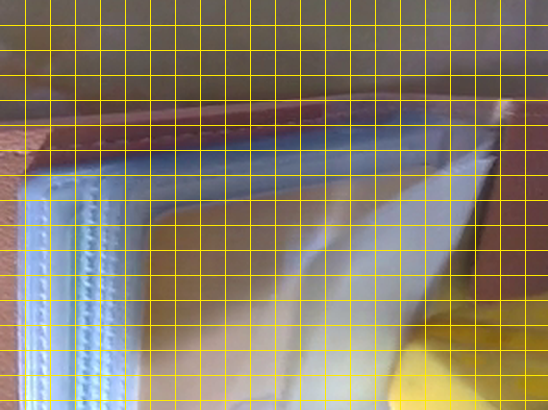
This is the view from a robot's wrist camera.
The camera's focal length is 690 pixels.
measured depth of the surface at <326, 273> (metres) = 0.110
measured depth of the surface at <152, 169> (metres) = 0.084
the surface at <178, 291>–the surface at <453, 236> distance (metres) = 0.060
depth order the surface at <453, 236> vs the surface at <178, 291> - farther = surface at <453, 236>
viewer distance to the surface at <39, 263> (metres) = 0.083
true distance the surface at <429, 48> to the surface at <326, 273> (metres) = 0.044
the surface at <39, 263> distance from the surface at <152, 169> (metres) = 0.017
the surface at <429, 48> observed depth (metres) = 0.121
